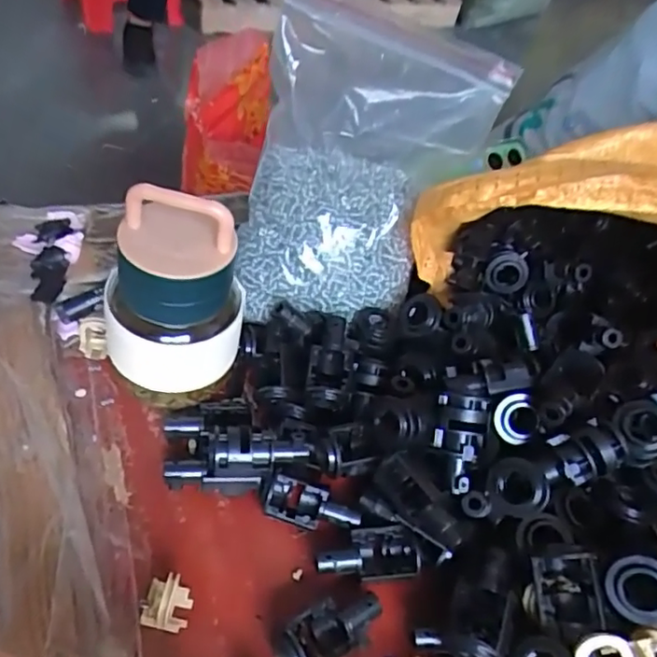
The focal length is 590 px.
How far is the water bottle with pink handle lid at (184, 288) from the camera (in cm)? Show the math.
Endpoints: (175, 190), (175, 393)
Physical size ≈ 11.0 cm
Size in the image = 393 - 190 = 203 px
Depth = focal length * physical size / size in the image = 590 * 11.0 / 203 = 32.0 cm
